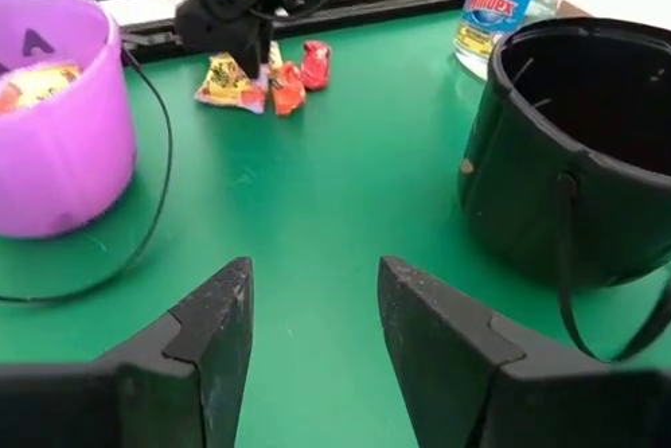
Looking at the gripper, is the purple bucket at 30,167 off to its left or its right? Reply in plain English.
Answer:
For alignment with the purple bucket at 30,167, the direction of travel is left.
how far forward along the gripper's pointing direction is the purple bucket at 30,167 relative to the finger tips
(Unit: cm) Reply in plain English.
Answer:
To be level with the purple bucket at 30,167, the gripper must still advance 16.9 centimeters.
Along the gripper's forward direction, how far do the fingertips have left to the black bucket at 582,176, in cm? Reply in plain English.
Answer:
Projected onto the approach axis, the distance from the fingertips to the black bucket at 582,176 comes to 12.8 centimeters.
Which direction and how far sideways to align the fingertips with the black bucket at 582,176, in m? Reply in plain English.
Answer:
The off-center distance of the black bucket at 582,176 from the gripper centerline is 0.155 meters to the right.
